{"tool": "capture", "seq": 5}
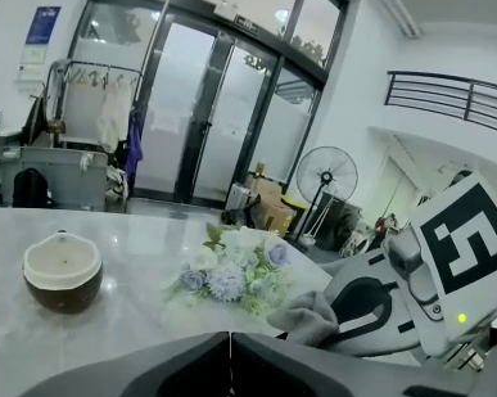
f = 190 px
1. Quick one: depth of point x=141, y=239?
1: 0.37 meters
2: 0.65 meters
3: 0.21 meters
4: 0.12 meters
1
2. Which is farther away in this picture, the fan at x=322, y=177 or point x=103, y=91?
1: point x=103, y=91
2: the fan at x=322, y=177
2
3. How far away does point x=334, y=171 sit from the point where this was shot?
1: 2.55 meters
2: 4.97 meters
1
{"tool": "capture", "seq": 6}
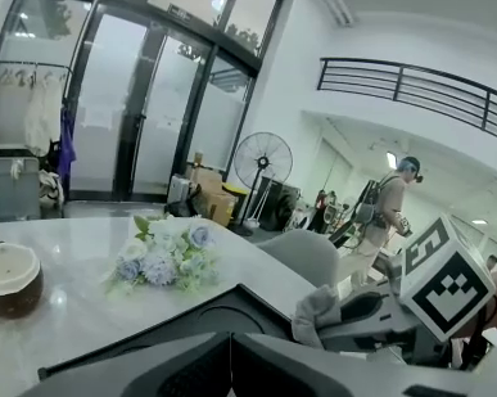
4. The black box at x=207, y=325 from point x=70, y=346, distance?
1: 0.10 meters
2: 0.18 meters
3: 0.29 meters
2
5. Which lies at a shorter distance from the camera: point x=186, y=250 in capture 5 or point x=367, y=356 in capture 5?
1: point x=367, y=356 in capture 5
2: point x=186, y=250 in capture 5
1
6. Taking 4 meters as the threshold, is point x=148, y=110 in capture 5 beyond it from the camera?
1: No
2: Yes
1
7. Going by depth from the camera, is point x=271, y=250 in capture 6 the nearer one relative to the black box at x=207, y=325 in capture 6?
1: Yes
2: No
2
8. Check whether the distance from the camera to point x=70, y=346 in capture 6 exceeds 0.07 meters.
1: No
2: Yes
2
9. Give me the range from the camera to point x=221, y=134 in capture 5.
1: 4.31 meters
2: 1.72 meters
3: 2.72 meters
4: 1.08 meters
3
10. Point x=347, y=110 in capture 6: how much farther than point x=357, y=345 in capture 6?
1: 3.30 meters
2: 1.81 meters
1
